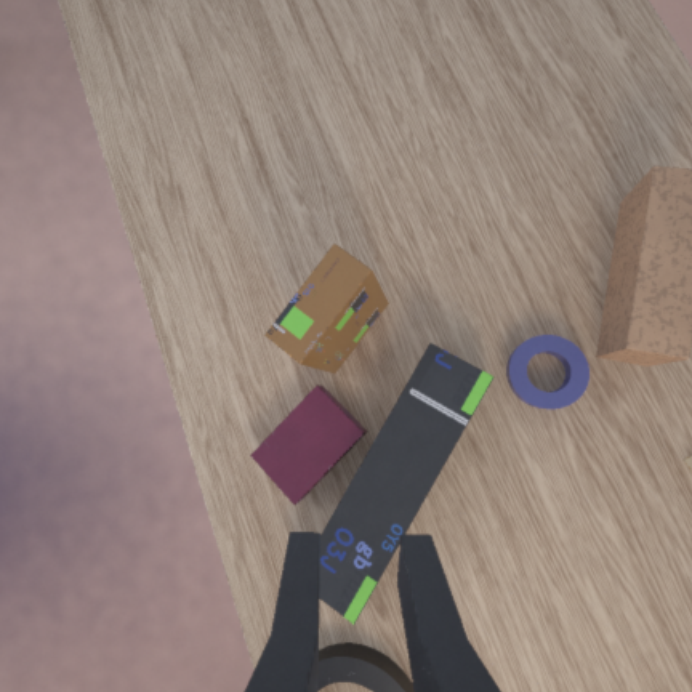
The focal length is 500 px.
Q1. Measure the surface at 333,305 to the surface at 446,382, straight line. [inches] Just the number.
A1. 4

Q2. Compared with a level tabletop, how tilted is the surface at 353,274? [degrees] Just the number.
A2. 1

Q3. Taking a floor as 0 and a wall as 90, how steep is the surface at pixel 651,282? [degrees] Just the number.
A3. 0

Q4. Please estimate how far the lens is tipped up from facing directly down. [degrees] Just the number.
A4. 12

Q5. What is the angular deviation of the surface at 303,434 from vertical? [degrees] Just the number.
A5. 90

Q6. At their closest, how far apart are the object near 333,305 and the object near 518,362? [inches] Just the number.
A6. 4

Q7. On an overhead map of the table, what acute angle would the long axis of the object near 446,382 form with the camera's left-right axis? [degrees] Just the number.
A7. 60

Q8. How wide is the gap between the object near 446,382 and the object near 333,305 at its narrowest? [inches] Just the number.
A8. 2

